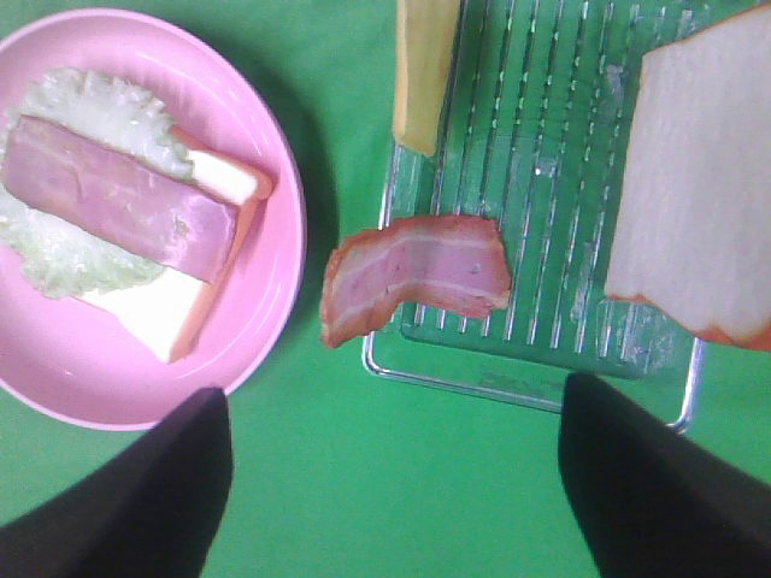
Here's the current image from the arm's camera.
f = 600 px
**Which way must the camera pan, right or left, for the plate near <70, 361> to leave the frame without ever passing the middle?**
right

**Which half of the frame is the better place to drop a tool that must not touch the part of the plate near <70, 361>, right or left?**
right

